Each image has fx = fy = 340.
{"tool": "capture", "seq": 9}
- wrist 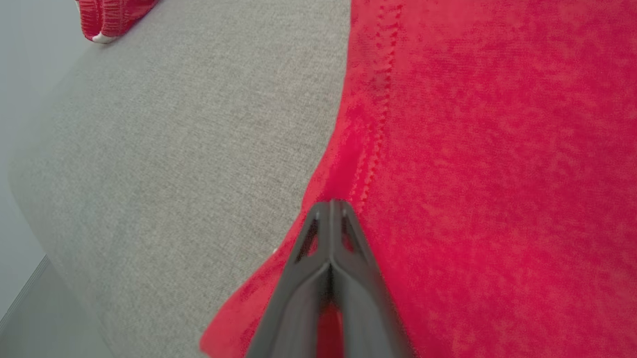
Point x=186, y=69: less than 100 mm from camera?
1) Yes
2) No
2) No
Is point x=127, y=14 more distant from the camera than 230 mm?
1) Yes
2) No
1) Yes
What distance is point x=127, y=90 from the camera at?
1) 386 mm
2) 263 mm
2) 263 mm
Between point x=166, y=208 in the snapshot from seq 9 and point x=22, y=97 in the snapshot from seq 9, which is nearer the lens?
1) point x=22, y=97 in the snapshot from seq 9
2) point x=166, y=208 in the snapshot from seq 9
2) point x=166, y=208 in the snapshot from seq 9
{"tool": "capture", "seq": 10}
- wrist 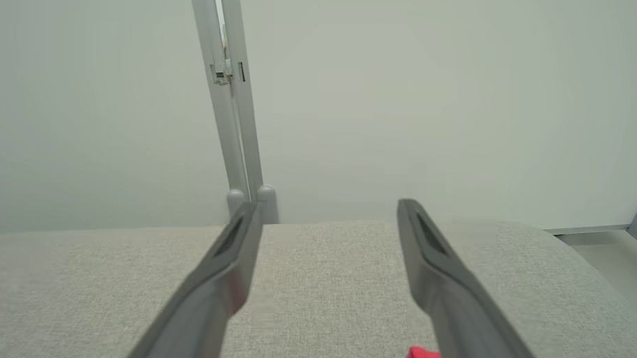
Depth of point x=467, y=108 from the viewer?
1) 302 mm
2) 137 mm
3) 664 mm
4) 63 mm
3) 664 mm
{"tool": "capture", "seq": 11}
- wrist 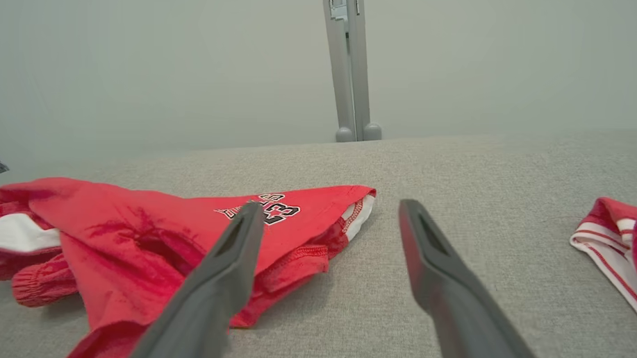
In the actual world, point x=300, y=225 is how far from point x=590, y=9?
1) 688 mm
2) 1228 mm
1) 688 mm
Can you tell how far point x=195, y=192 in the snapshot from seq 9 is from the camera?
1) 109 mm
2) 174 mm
2) 174 mm
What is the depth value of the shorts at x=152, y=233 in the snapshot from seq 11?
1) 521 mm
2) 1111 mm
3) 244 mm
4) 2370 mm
3) 244 mm
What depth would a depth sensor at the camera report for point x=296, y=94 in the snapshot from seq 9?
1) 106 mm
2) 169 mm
2) 169 mm
